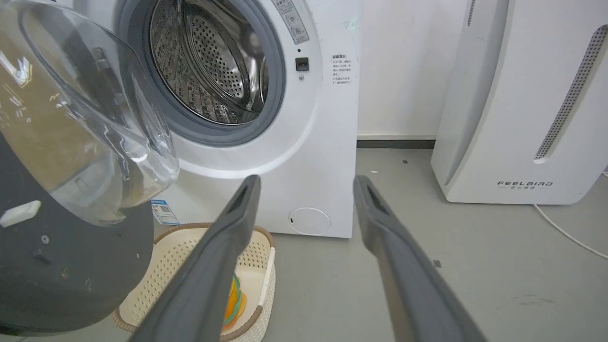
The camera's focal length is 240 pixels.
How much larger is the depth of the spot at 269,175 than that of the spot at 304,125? It's 74 mm deeper.
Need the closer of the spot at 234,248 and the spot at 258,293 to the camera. It looks like the spot at 234,248 is nearer.
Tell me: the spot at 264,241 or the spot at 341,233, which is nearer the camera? The spot at 264,241 is nearer.
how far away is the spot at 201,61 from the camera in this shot Roughly 723 mm.
